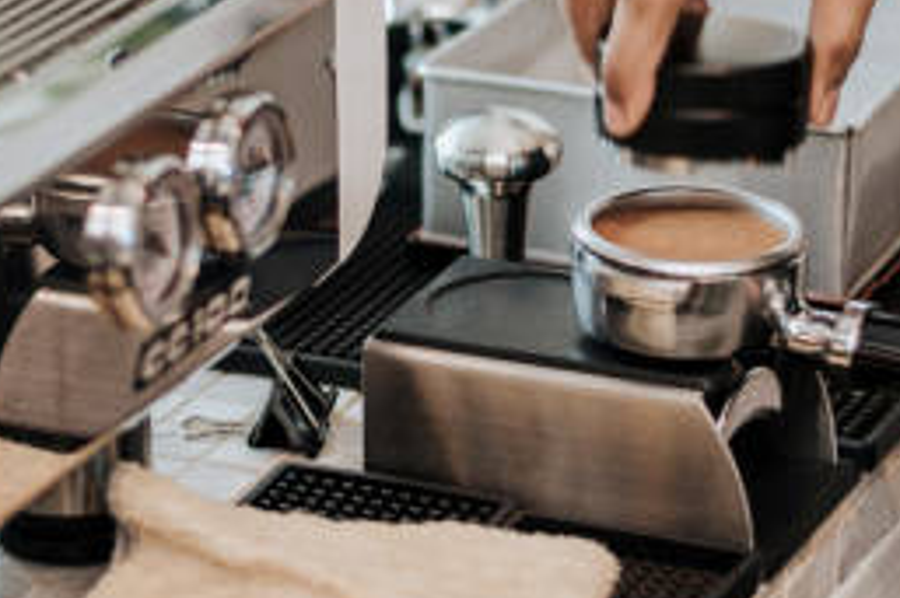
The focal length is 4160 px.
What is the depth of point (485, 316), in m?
1.40
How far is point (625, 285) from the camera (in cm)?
135.9
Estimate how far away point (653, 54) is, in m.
1.35
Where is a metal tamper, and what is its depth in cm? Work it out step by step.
Location: (495, 173)
Opposite edges: (495, 260), (499, 106)
Apparent span = √((499 − 495)² + (260 − 106)²) = 154 px
Physical span ≈ 5.5 cm
Depth = focal length × physical span ÷ apparent span = 4160 × 5.5 ÷ 154 = 148.6 cm
